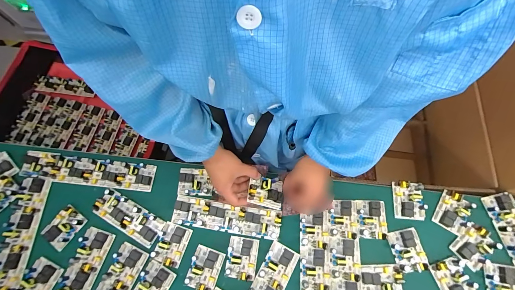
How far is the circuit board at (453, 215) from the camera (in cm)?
56.2
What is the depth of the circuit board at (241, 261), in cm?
53.9
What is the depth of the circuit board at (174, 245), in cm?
54.9
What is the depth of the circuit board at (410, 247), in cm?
53.5
